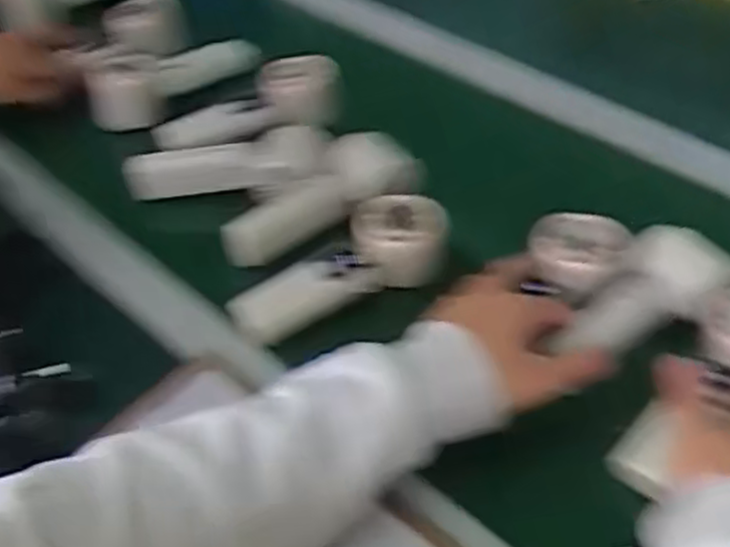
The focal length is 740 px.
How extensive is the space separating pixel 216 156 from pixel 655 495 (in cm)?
43.1

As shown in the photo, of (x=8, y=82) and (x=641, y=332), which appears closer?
(x=641, y=332)

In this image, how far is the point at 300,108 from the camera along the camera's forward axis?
2.315ft

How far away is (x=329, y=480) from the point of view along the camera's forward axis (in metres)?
0.413

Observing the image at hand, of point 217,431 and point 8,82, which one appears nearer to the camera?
point 217,431

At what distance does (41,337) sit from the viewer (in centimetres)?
55.1

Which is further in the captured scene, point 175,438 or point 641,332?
point 641,332

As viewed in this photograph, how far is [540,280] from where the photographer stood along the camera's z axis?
1.848 ft

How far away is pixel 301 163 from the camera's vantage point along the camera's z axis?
649 millimetres

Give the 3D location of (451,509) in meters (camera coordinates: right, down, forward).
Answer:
(0.054, 0.148, 0.468)

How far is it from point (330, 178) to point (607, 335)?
260mm

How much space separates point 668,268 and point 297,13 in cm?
61.4

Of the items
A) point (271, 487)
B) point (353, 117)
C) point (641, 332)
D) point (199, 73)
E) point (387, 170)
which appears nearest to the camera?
point (271, 487)

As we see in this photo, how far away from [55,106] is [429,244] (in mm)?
443

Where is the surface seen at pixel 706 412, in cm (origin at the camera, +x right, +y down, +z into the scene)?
(21.8, 8.9, 48.1)

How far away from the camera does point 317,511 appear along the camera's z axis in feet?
1.364

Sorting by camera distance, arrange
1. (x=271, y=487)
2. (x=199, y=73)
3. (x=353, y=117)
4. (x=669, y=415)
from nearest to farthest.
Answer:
(x=271, y=487)
(x=669, y=415)
(x=353, y=117)
(x=199, y=73)

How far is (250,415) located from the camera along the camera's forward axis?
17.13 inches

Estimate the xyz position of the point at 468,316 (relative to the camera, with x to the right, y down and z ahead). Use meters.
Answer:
(0.070, 0.029, 0.506)

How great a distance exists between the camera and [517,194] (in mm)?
724

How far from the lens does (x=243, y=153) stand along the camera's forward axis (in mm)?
652

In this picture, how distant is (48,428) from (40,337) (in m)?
0.078

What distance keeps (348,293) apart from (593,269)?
7.19 inches
